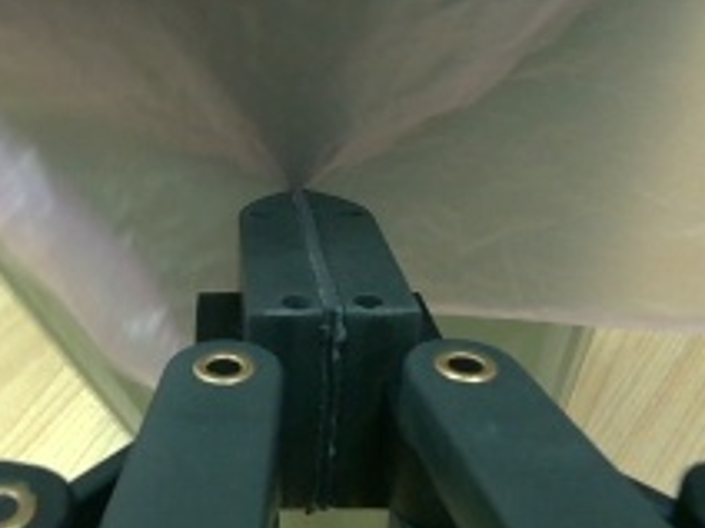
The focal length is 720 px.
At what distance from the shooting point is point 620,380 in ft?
0.824

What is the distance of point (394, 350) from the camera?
84 mm

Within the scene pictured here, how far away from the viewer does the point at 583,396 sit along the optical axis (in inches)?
9.76

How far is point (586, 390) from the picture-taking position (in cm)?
24.9

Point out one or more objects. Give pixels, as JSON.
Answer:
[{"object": "bag", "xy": [537, 97]}]

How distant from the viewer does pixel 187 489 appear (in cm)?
5.7

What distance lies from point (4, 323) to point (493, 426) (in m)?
0.280

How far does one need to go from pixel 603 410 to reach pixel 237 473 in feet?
0.676

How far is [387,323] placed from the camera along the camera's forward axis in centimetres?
8.3

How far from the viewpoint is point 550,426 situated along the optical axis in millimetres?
69

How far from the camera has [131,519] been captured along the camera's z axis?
53 mm

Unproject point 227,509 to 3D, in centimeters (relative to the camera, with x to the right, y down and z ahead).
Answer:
(-1.0, 1.9, 5.5)

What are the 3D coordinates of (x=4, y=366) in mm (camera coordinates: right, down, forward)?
(-142, 42, 278)
